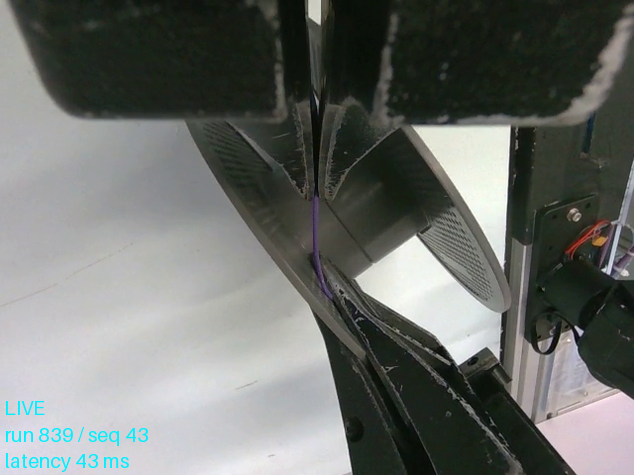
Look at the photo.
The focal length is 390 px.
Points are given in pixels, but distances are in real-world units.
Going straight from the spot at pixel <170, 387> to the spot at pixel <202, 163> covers ten inches.
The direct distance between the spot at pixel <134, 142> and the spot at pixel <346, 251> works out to eight inches.
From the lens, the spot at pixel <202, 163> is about twelve inches away.
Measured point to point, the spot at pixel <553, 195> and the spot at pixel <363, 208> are twelve inches apart.
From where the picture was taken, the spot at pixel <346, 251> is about eight inches away.
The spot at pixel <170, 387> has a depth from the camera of sixteen inches.
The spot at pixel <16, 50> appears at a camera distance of ten inches.
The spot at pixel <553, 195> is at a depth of sixteen inches.
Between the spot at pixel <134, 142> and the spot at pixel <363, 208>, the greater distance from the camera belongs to the spot at pixel <134, 142>.
